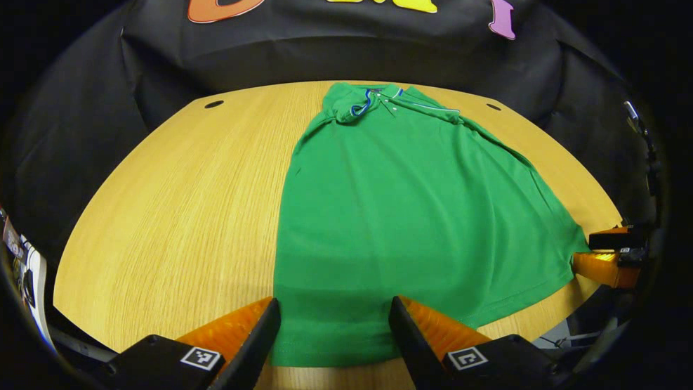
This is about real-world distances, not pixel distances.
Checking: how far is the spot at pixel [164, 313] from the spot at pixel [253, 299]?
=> 0.082m
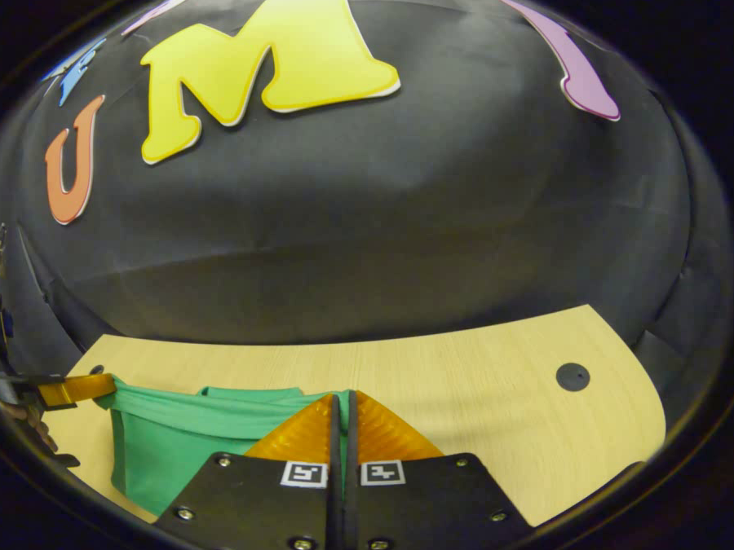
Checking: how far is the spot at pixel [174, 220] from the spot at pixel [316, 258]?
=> 0.206m
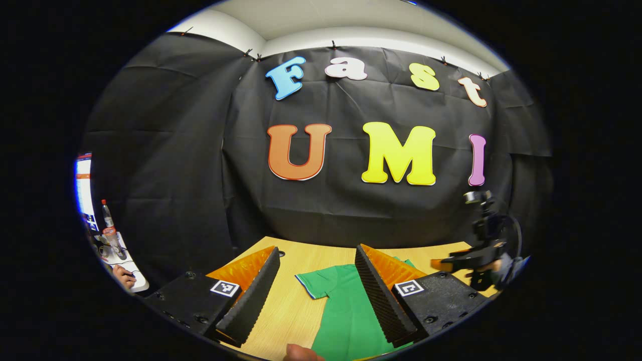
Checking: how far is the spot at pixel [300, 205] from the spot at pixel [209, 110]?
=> 0.730m
